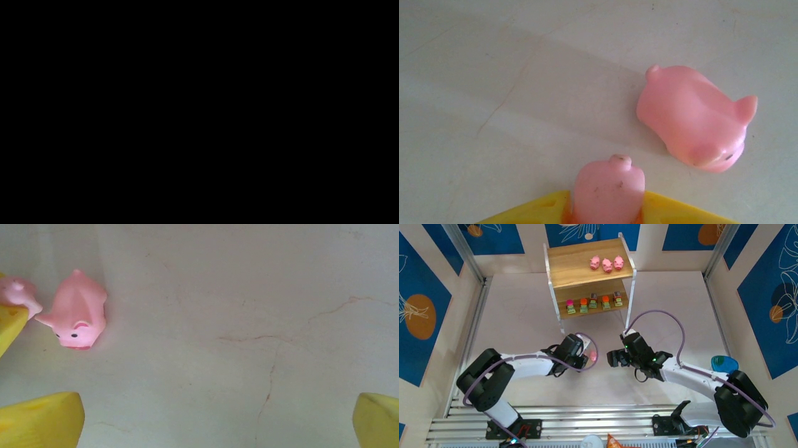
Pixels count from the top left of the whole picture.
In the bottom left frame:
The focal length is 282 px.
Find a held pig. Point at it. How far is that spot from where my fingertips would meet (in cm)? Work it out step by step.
Where the fingertips would meet: at (218, 406), depth ≈ 9.4 cm
Held pig: at (15, 292), depth ≈ 17.4 cm
Ahead = object depth − fingertip depth = 17.4 − 9.4 = 8.0 cm
Right of the fingertips ≈ -12.6 cm
Down from the fingertips ≈ -4.2 cm
Distance = √(ahead² + right² + down²) = √(8.0² + (-12.6)² + (-4.2)²) = 15.5 cm
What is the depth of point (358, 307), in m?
0.163
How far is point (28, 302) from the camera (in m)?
0.176
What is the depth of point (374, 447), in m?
0.083
